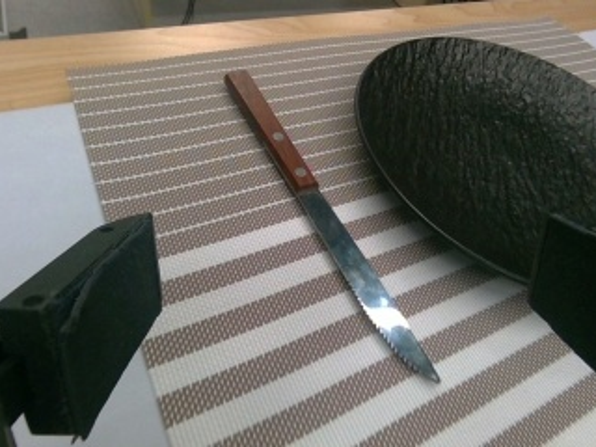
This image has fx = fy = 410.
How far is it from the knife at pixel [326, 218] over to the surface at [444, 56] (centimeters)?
~16.7 cm
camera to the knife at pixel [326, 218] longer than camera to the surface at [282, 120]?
no
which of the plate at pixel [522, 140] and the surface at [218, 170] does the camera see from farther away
the plate at pixel [522, 140]
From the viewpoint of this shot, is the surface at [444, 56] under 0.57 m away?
yes
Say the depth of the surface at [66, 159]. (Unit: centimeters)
~20.5 cm
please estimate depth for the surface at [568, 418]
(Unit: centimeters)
~17.0 cm
